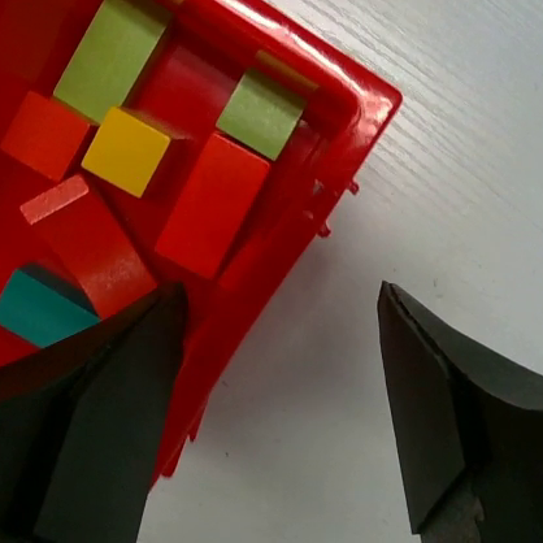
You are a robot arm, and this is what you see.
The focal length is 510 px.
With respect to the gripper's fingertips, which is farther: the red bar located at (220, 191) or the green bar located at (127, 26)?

the green bar

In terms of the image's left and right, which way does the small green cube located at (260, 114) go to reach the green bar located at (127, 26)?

left

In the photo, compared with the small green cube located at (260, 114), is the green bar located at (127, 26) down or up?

up

